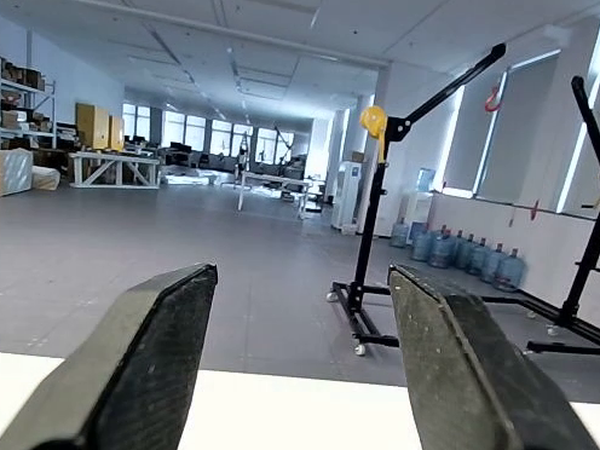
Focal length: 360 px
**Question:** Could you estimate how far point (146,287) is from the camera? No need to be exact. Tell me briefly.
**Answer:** Relative to the camera, point (146,287) sits at a depth of 8 centimeters.

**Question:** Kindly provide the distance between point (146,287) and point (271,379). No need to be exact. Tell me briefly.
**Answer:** The estimated distance from point (271,379) to point (146,287) is 43 centimeters.

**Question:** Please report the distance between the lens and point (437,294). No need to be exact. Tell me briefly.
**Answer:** In camera coordinates, point (437,294) has a depth of 7 centimeters.

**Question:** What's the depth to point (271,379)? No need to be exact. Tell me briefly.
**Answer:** Looking through the camera, point (271,379) is about 46 centimeters away.

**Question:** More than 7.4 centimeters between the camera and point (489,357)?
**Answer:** no

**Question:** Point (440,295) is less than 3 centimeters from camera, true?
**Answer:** no

